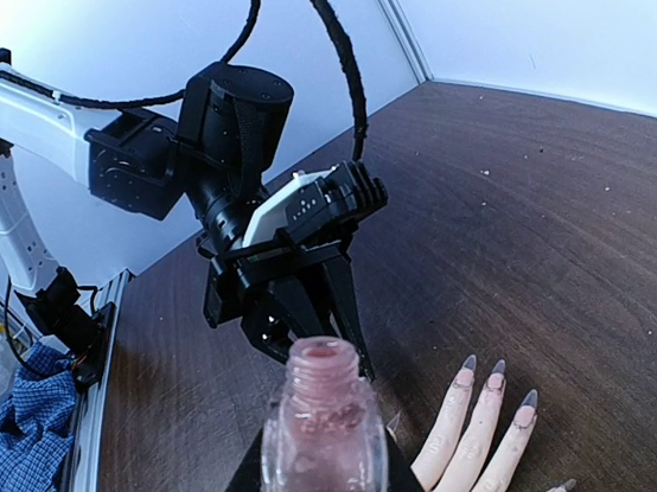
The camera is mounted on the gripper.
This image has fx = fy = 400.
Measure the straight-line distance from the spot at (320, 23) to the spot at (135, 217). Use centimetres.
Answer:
50.9 cm
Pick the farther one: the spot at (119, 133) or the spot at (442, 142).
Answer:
the spot at (442, 142)
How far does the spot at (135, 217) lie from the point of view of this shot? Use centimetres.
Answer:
70.4 cm
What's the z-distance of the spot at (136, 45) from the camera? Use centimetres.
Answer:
57.9 cm
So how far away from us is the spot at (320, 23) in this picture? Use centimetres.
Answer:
67.8 cm
